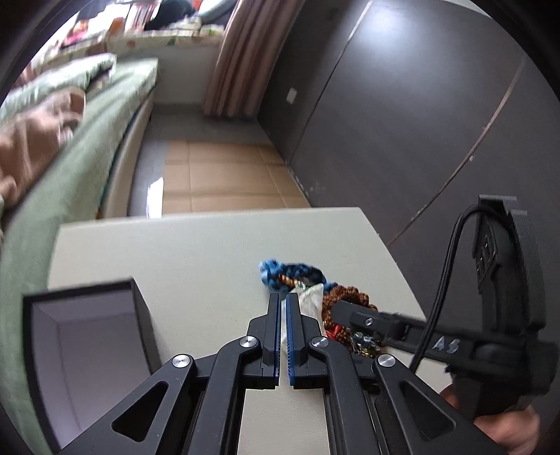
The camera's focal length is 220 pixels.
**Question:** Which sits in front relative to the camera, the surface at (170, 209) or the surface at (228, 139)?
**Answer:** The surface at (170, 209).

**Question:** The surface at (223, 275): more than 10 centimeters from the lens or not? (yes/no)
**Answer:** Yes.

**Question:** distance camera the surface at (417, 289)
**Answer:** 58.9 centimeters.

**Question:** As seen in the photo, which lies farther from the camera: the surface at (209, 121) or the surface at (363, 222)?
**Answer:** The surface at (209, 121).

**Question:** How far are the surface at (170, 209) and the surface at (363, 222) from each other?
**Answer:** 73.1 centimeters.

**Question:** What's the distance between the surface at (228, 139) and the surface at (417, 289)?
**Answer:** 128.9 centimeters.

